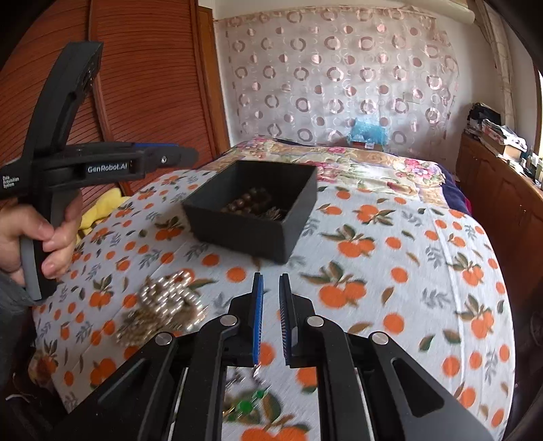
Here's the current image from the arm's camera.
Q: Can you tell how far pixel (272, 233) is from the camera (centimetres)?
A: 19.1 centimetres
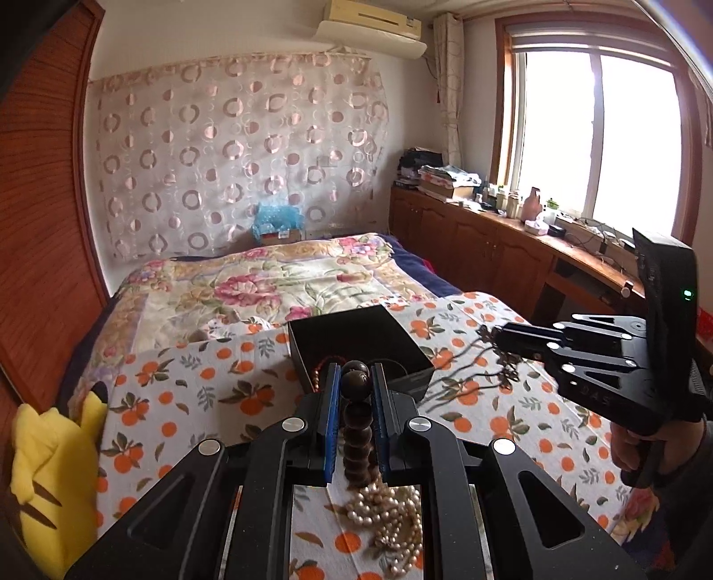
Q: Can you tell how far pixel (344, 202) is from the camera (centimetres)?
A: 210.0 centimetres
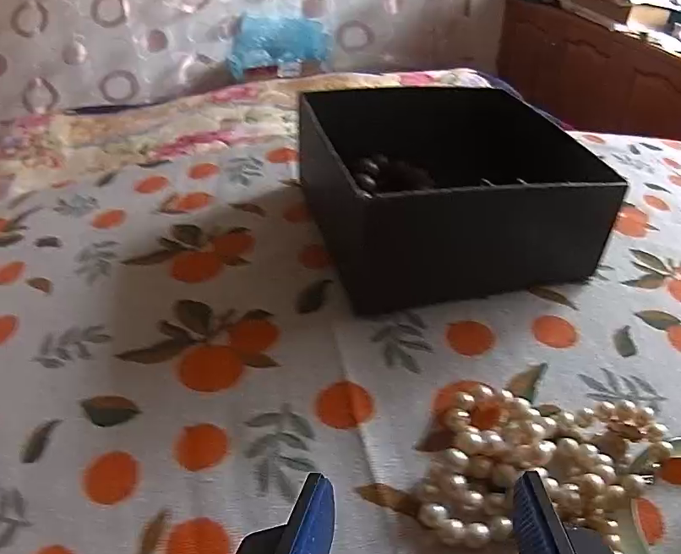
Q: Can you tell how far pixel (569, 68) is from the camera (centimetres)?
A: 175.0 centimetres
